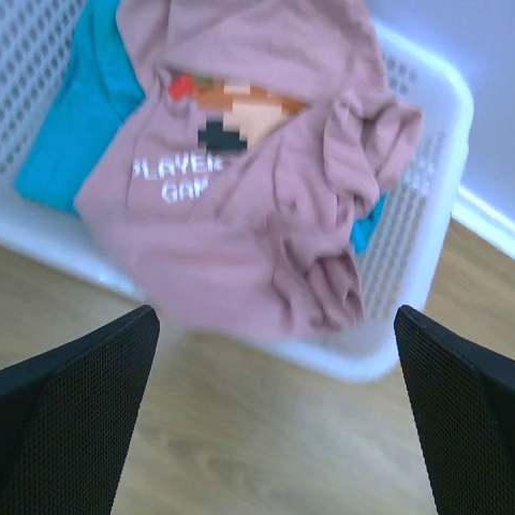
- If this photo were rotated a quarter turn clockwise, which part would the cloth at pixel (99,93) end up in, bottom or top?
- top
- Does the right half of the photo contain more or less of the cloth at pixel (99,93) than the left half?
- less
